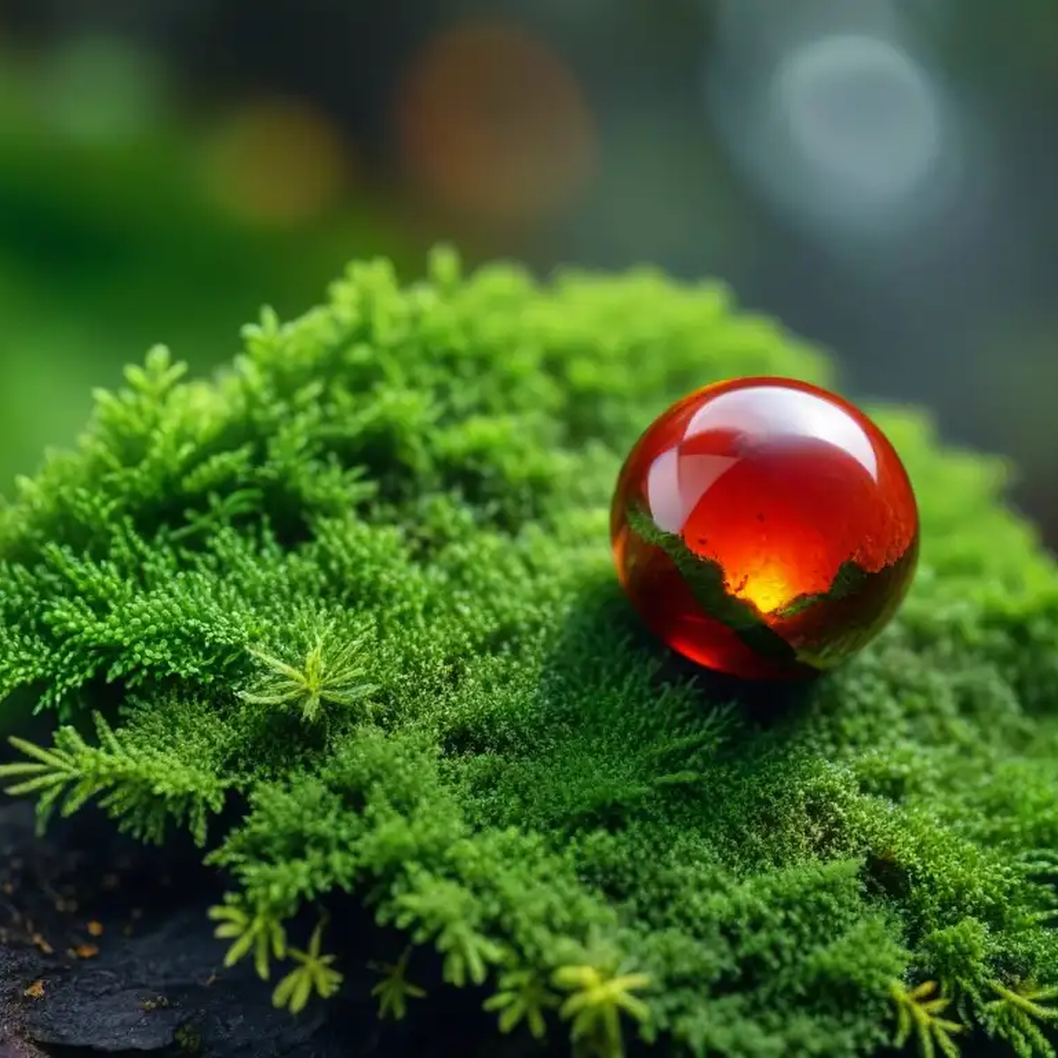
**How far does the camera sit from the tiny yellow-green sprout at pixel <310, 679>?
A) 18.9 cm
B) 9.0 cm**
B

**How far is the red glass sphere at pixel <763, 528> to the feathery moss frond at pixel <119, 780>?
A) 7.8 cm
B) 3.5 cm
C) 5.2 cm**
B

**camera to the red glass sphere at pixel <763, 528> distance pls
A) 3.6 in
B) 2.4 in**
A

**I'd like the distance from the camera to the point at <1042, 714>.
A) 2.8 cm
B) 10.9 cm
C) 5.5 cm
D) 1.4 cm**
B

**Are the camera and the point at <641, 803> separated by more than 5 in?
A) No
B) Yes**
A

